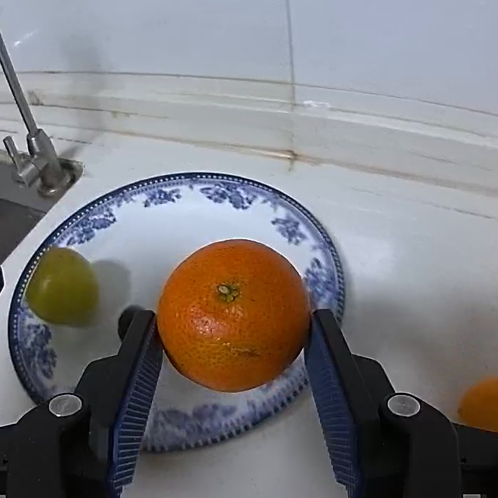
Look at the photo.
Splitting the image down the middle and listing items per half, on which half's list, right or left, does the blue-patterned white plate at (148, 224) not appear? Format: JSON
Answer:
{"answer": "right"}
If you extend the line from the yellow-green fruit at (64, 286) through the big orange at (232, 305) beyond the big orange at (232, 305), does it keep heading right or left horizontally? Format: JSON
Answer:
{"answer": "right"}
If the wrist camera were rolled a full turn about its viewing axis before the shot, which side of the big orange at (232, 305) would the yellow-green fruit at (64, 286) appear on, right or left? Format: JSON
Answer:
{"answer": "left"}
